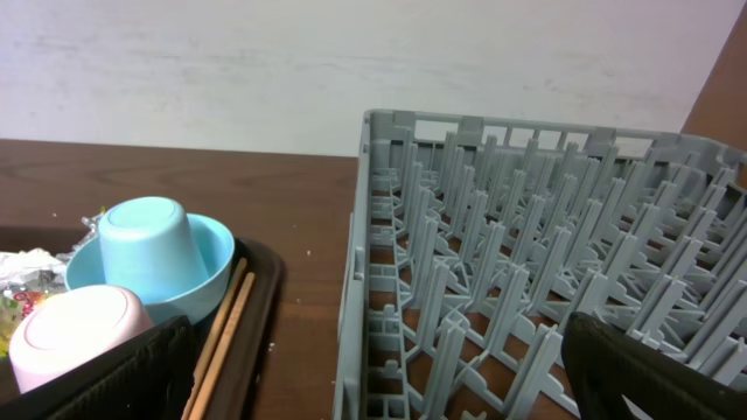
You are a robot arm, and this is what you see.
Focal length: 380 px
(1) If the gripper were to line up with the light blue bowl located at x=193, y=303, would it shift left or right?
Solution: left
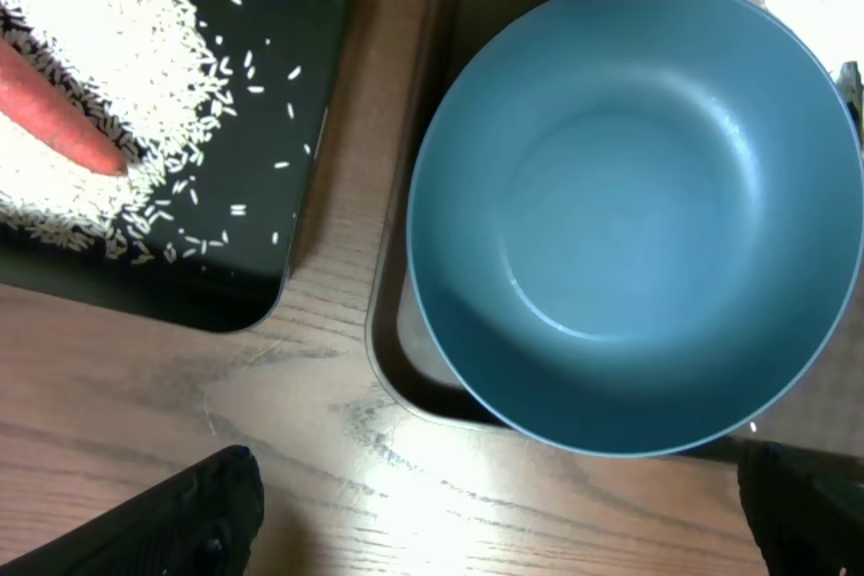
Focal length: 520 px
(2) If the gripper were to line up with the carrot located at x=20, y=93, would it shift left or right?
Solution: left
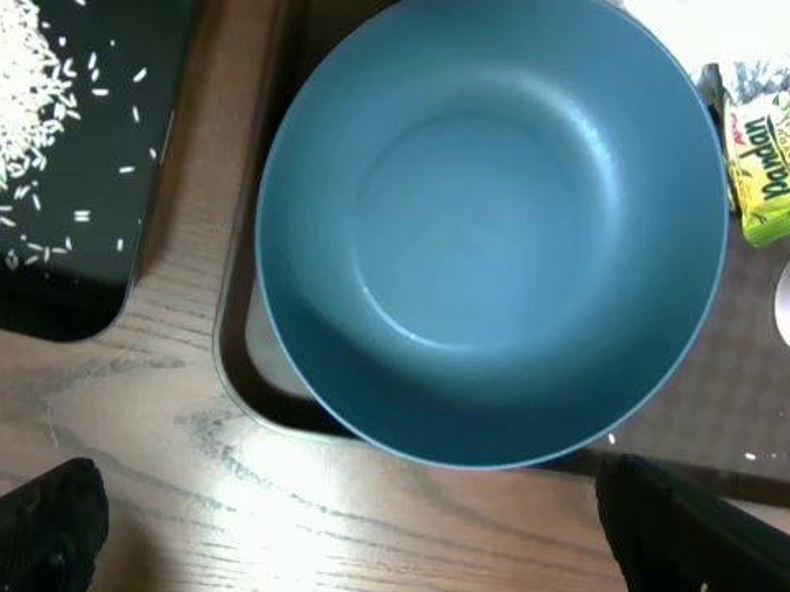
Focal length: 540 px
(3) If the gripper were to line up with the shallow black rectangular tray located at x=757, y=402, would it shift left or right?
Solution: right
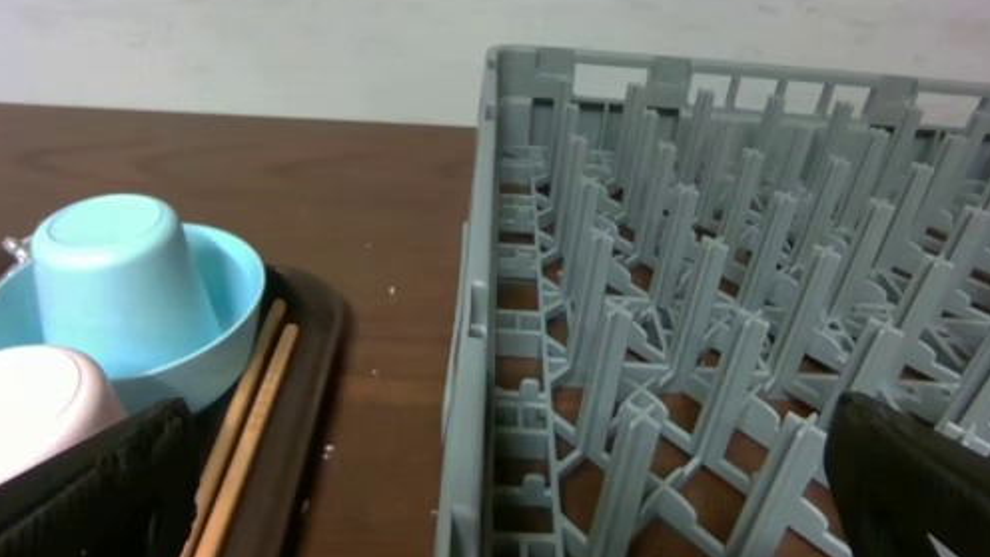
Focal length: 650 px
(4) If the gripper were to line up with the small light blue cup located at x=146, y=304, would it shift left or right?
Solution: left
